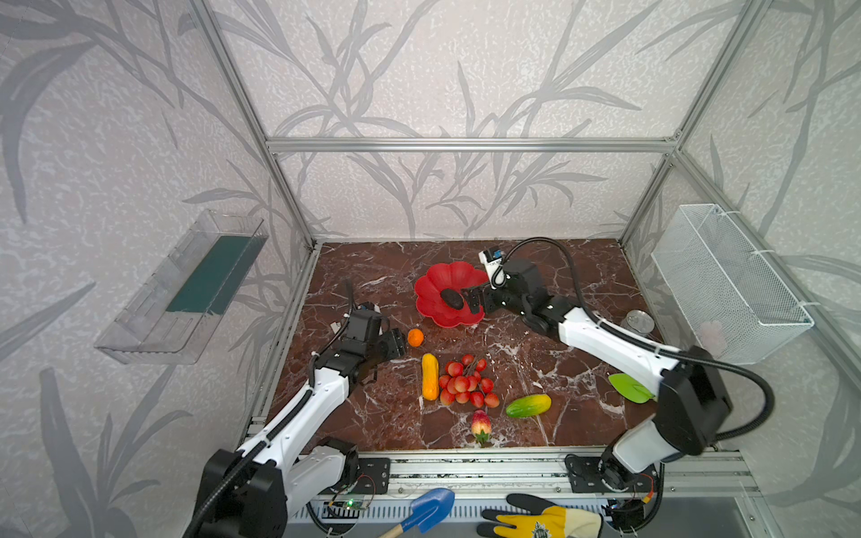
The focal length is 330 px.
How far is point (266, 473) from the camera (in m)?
0.402
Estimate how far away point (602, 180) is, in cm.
109.8
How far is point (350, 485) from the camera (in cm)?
68.0
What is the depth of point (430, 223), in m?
1.220
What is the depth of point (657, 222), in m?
1.104
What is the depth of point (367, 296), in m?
1.082
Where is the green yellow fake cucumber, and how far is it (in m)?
(528, 405), 0.819 m
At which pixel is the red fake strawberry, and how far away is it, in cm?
(481, 426), 78.3 cm
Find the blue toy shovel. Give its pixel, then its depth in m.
(430, 507), 0.716 m
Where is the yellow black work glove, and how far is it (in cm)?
(522, 508), 70.9 cm
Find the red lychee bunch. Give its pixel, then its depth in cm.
(463, 383), 81.1 cm
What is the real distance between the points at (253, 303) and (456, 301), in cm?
58.5
